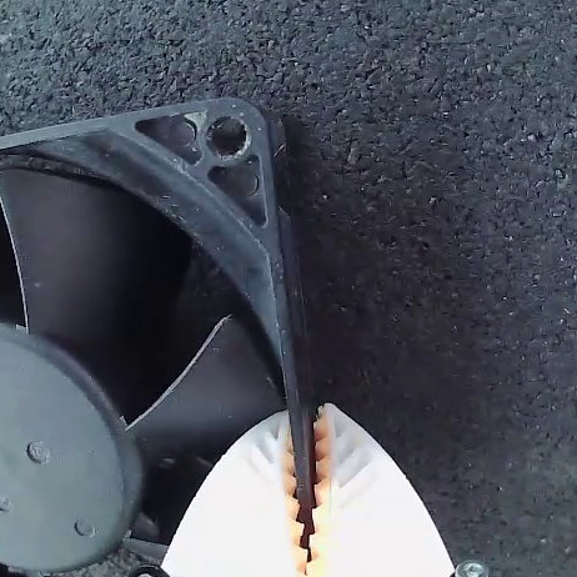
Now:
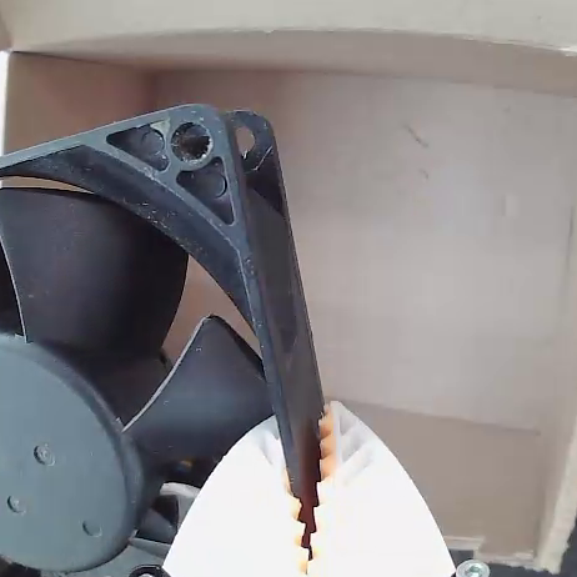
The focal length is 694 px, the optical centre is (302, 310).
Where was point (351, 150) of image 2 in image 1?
out of view
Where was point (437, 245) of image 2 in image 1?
out of view
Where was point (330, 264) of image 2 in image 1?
out of view
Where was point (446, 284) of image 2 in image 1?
out of view
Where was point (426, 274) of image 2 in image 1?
out of view
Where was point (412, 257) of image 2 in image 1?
out of view
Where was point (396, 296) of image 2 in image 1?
out of view
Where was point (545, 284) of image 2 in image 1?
out of view
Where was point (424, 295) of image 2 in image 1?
out of view
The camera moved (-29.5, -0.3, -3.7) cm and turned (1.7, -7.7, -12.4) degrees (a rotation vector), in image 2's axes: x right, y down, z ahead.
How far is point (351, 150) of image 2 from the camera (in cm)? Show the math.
Match in image 1: out of view, so can't triangulate
Estimated depth ≈ 24.1 cm
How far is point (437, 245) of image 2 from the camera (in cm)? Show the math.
Match in image 1: out of view, so can't triangulate
Estimated depth ≈ 23.7 cm
